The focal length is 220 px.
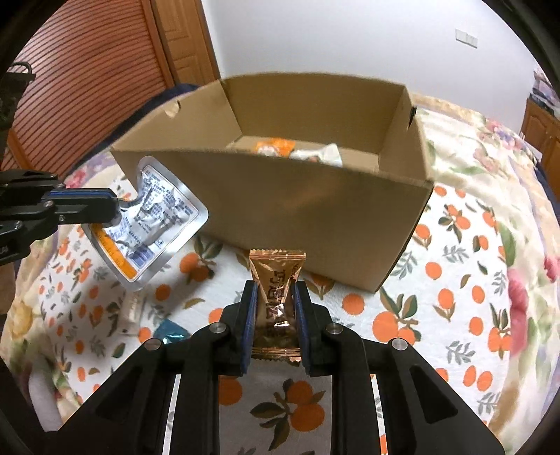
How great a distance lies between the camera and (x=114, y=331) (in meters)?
0.175

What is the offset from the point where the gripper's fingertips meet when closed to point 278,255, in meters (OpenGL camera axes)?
(0.001, 0.022, -0.003)

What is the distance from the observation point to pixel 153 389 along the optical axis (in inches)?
1.82

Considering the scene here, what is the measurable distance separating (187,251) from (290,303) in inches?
6.48

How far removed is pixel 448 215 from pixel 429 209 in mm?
29

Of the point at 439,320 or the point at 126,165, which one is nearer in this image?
the point at 439,320

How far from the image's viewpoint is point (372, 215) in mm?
105

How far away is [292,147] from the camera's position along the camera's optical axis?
0.316 meters

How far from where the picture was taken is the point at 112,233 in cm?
11.8

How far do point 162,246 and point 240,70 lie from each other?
1.943 metres

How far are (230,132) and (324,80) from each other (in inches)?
7.59

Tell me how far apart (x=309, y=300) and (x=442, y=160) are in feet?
1.398

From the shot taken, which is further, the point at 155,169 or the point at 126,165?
the point at 126,165

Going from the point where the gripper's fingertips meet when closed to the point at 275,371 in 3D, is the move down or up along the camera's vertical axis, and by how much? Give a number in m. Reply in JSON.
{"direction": "down", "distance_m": 0.073}

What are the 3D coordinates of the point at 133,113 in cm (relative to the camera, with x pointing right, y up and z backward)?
(-55.9, 47.2, -62.3)

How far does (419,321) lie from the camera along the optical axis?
147mm

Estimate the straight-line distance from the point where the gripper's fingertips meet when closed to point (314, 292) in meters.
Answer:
0.067

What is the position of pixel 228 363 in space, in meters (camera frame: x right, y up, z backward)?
(-0.016, -0.047, -0.065)

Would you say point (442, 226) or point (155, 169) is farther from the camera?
point (442, 226)

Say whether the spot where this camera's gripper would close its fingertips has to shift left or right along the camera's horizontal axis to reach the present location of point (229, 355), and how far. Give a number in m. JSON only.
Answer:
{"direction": "left", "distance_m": 0.018}

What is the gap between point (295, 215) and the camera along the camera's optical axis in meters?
0.135

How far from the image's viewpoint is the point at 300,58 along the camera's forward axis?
3.976ft

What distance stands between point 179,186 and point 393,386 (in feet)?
0.520

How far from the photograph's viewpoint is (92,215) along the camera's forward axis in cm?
10.1

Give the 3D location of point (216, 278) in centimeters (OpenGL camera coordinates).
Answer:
(-5.8, -4.6, -20.7)

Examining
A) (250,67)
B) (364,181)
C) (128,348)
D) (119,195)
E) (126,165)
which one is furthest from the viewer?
(250,67)

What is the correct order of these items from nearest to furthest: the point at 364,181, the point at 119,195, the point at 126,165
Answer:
1. the point at 364,181
2. the point at 126,165
3. the point at 119,195
